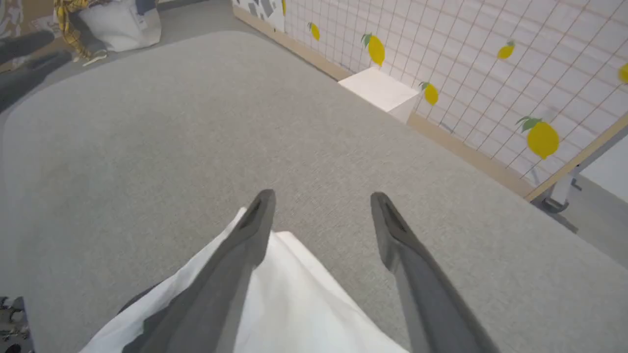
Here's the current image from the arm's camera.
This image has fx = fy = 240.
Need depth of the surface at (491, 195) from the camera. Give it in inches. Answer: Looks like 12.2 in.
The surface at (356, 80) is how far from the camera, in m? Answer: Approximately 0.886 m.
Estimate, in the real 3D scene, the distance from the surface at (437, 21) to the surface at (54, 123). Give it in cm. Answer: Straight line: 92.1 cm.
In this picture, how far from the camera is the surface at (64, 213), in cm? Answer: I'd estimate 26.7 cm.
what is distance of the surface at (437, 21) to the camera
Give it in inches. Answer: About 27.4 in.
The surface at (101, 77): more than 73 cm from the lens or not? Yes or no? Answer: No.
